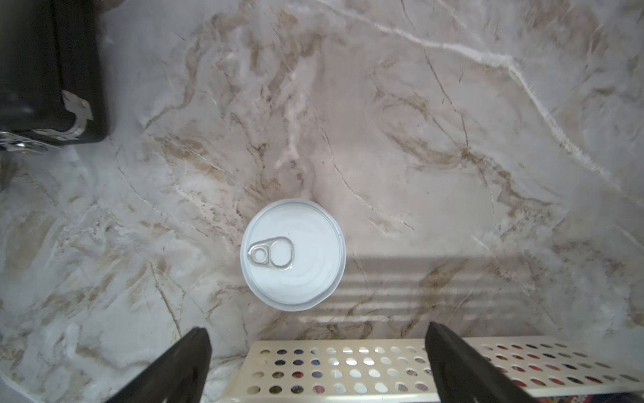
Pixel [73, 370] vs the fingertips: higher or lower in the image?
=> Lower
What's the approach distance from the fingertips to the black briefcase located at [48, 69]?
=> Around 12 centimeters
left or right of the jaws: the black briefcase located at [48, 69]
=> Left
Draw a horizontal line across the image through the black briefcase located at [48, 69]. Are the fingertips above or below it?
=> Below
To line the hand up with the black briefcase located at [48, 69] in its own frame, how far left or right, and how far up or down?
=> Left by 19 centimeters and up by 10 centimeters
